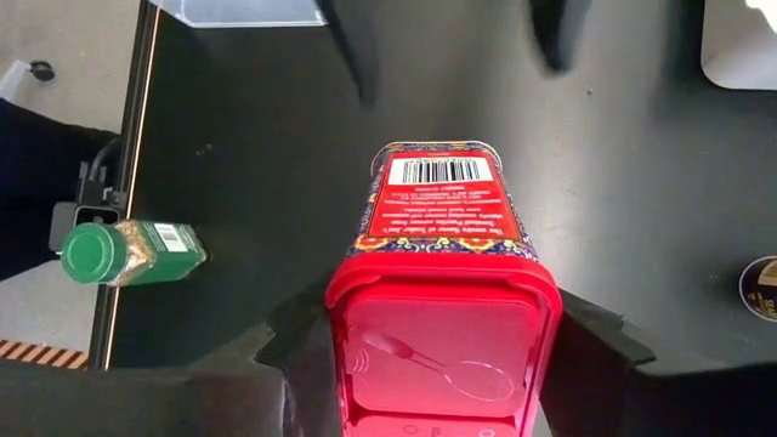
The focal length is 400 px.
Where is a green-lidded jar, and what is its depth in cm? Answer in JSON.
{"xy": [134, 253], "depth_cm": 30.0}
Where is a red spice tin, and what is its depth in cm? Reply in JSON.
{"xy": [443, 299], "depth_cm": 7.4}
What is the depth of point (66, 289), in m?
1.313
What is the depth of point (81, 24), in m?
1.392
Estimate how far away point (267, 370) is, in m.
0.056
